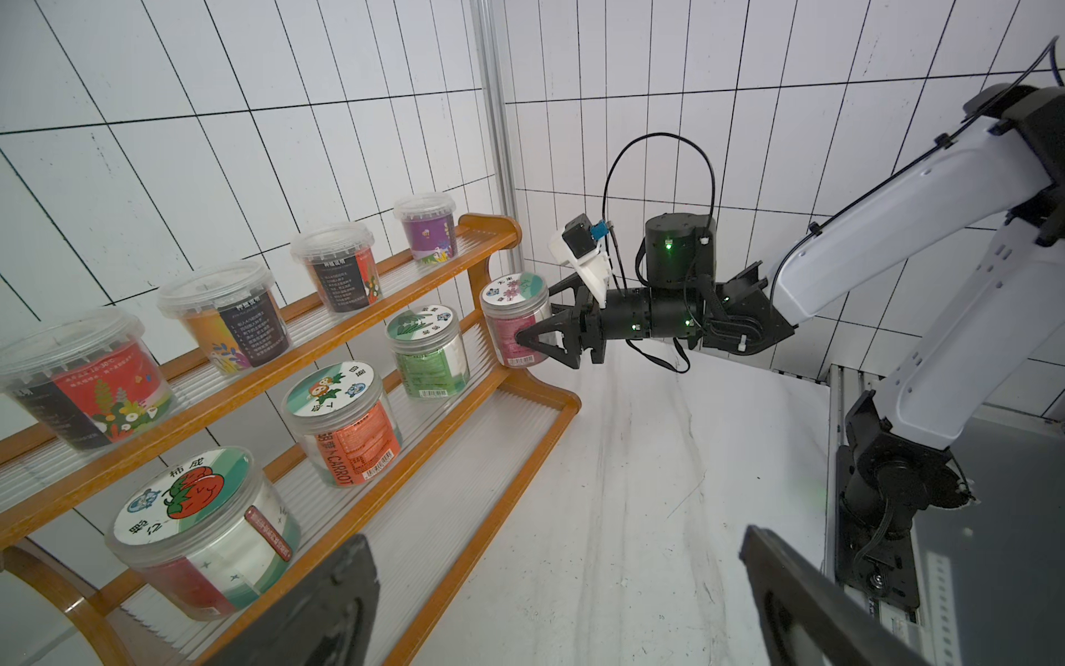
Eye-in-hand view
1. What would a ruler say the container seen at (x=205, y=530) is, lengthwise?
110 mm
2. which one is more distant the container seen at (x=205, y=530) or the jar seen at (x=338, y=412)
the jar
